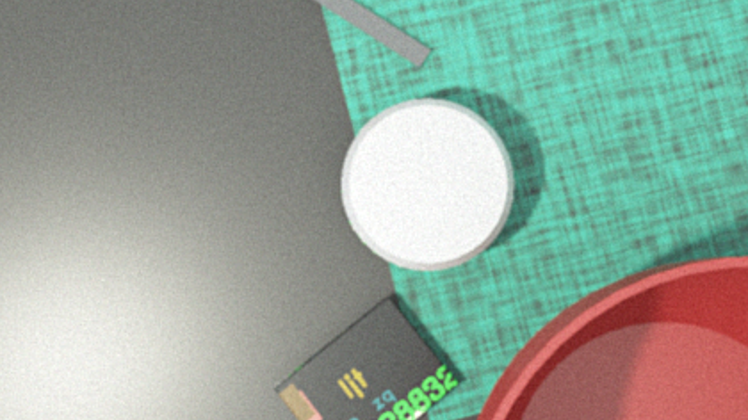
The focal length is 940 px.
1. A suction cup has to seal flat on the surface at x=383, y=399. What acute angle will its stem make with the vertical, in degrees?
0
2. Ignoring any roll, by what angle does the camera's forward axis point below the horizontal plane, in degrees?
88
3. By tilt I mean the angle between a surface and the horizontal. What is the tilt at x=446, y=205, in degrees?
0
